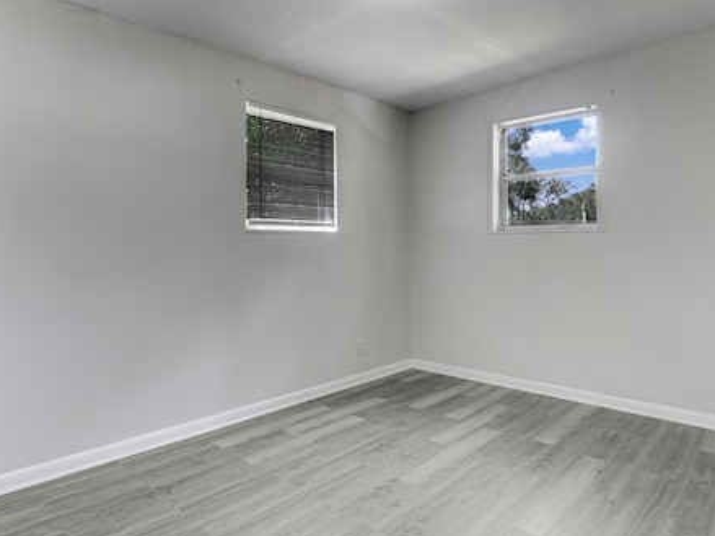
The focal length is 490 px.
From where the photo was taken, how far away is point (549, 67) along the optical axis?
379cm

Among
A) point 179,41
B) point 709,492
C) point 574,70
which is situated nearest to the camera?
point 709,492

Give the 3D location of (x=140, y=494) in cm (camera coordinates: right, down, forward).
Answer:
(-107, 111, 241)

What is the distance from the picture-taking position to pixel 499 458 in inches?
113

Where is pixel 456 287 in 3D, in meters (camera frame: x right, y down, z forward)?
(0.90, 0.17, 4.57)

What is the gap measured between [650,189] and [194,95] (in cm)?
318

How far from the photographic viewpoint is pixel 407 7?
9.04ft

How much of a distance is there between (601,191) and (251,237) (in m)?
2.60

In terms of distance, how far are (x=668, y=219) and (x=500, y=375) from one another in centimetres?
178

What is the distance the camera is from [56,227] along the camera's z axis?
253 cm

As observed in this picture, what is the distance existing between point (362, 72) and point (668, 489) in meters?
3.25

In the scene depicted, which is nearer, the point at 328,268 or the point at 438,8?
the point at 438,8

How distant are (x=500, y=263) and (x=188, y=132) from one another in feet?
8.99

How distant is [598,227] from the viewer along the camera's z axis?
12.2ft

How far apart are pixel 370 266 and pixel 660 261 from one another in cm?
221

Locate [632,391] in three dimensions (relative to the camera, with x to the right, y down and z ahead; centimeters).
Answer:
(194, 87, 363)

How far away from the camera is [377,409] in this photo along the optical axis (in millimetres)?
3698

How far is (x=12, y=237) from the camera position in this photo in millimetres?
2373

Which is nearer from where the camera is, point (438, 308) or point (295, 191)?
point (295, 191)

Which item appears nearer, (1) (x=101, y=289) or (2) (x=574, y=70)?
(1) (x=101, y=289)

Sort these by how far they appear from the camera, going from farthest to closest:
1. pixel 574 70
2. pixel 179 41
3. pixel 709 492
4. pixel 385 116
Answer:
pixel 385 116, pixel 574 70, pixel 179 41, pixel 709 492

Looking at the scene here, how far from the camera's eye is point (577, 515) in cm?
230

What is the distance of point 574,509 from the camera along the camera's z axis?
2.35 meters
